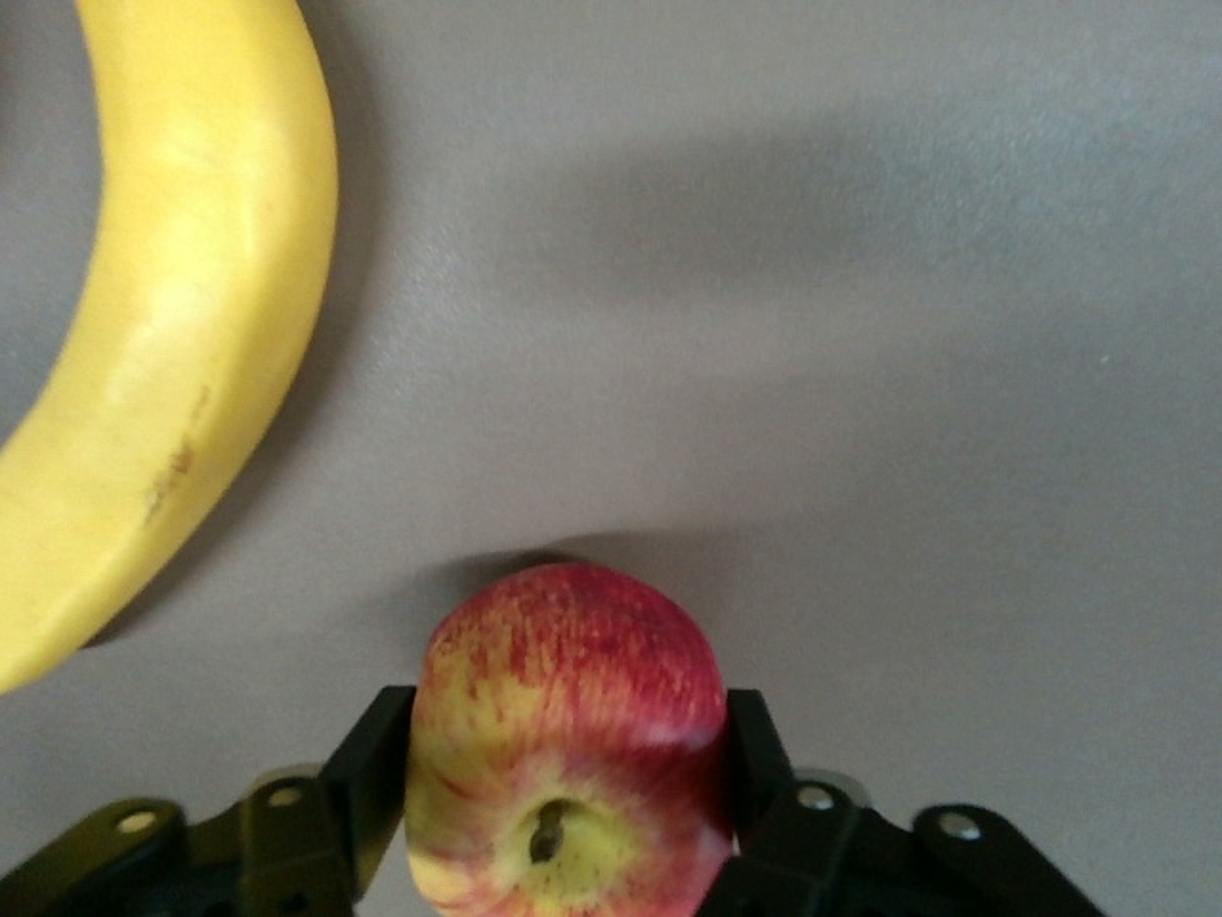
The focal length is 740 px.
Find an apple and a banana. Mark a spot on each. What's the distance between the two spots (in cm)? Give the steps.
Apple: at (569, 791), depth ≈ 12.7 cm
Banana: at (201, 297), depth ≈ 12.9 cm
Difference across the image ≈ 10.8 cm
Depth difference = 12.9 - 12.7 = 0.2 cm
Straight-line distance = √(difference across the image² + depth difference²) = √(10.8² + 0.2²) = 10.8 cm
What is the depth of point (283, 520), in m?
0.181
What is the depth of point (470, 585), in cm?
18.5
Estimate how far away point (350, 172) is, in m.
0.160
